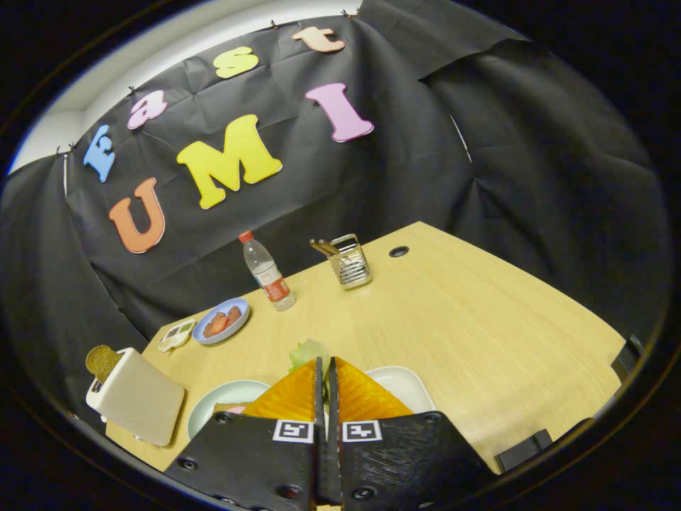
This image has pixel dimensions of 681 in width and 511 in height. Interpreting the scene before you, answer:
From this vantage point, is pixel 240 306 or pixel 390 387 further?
pixel 240 306

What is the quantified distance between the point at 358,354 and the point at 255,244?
35.5cm

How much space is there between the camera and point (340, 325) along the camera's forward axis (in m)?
0.421

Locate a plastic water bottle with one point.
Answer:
[267, 273]

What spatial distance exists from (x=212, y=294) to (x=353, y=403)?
92.6cm

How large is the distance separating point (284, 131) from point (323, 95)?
9.20 inches

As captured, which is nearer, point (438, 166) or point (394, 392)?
point (394, 392)

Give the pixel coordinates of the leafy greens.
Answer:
(310,350)

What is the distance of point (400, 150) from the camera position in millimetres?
782

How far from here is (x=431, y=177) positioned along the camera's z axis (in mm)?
820

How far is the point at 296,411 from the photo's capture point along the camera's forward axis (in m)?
0.076

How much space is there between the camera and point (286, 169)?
76.3 cm

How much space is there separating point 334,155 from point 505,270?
70.2cm

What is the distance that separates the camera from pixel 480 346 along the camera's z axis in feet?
0.800

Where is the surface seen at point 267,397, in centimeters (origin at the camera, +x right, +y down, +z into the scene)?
(-3.5, 7.9, 8.6)

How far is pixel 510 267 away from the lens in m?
0.358

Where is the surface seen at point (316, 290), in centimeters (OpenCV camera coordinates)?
(-6.5, 10.7, 59.8)

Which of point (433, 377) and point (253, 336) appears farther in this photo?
point (253, 336)

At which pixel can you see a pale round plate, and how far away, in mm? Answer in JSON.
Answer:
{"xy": [224, 395], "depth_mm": 276}

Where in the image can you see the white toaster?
[136, 403]

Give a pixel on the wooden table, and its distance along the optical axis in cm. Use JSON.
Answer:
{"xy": [478, 333], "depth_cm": 26.6}

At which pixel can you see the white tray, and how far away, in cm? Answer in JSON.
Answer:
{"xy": [403, 383], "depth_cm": 23.9}

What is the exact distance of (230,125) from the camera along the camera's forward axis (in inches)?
25.94
